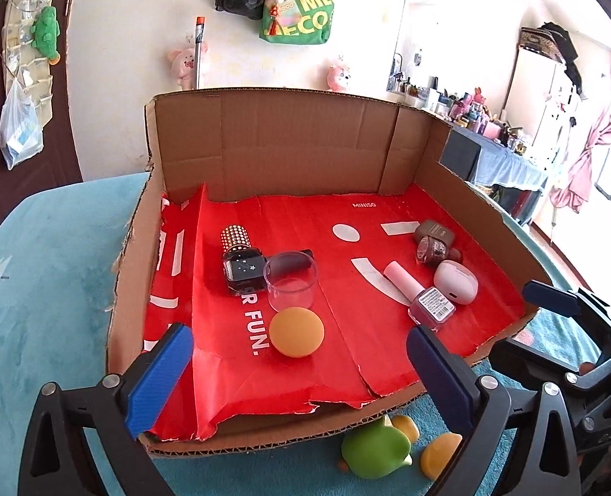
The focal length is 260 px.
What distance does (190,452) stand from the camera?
8.5cm

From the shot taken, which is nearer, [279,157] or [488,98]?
[279,157]

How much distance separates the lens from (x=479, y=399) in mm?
57

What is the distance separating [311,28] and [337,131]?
980 mm

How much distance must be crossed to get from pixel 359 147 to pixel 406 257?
14.5 cm

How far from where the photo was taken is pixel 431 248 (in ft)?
0.829

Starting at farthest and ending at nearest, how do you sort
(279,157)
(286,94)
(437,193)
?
1. (437,193)
2. (279,157)
3. (286,94)

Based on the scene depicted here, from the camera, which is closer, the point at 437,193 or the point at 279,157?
the point at 279,157

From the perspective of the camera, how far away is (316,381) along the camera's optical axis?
0.158 m

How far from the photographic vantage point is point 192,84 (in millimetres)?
880

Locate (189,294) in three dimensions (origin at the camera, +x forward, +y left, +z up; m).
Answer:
(0.183, 0.089, -0.036)

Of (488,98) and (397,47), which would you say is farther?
(488,98)

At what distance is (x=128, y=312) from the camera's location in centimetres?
12.2

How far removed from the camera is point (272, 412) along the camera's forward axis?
0.120m

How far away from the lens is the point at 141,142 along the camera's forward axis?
1.038 metres

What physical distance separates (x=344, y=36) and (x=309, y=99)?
1207 millimetres

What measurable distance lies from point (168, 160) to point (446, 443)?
349 mm

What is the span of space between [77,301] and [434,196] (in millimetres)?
440

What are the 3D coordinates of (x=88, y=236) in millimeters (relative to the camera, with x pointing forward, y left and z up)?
(224, 251, 14)

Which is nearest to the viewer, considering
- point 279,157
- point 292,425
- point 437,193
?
point 292,425

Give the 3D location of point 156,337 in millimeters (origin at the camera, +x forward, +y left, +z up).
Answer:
(151, 103, -62)

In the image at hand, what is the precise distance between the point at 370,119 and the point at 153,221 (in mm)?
262

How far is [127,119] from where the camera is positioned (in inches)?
36.58
